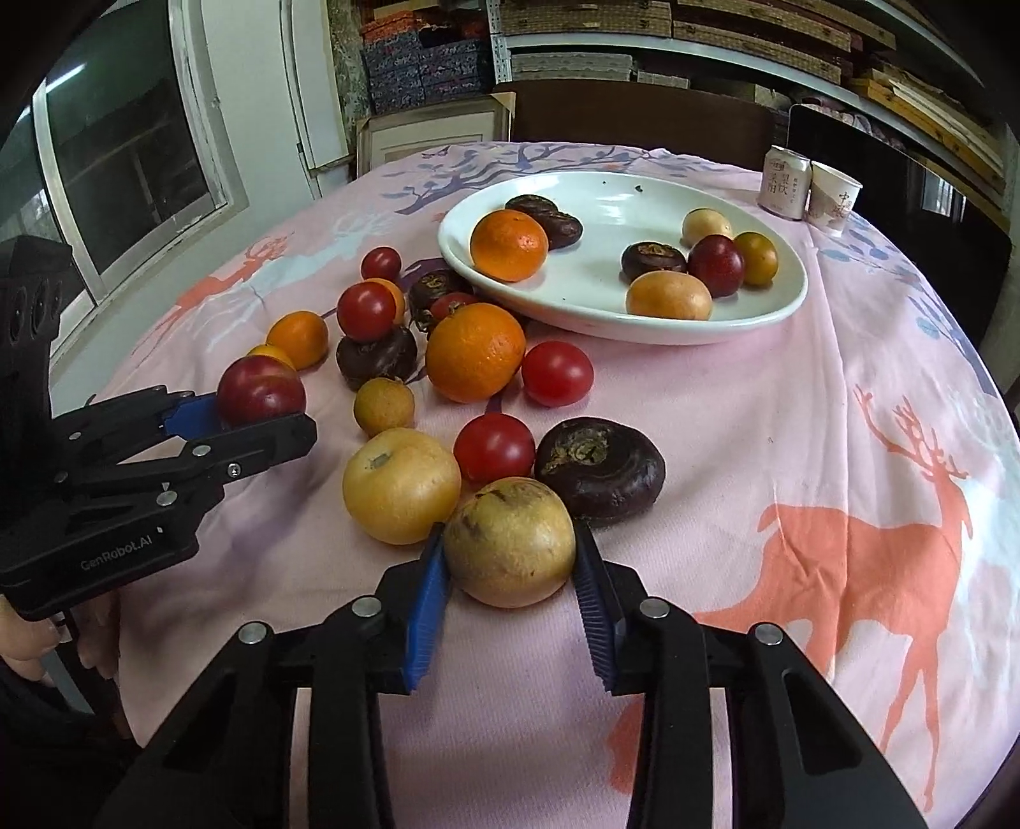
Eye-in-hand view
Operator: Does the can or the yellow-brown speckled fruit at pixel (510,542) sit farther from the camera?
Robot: can
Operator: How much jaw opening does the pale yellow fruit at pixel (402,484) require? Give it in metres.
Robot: 0.040
